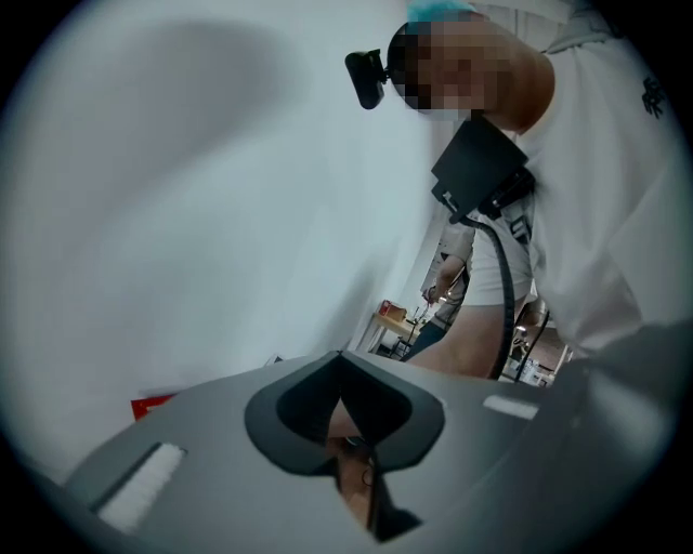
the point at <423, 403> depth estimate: 52 mm.
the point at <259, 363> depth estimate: 397 mm.
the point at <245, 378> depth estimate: 66 mm.
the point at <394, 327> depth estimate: 1176 mm.
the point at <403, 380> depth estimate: 69 mm.
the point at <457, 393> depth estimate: 53 mm.
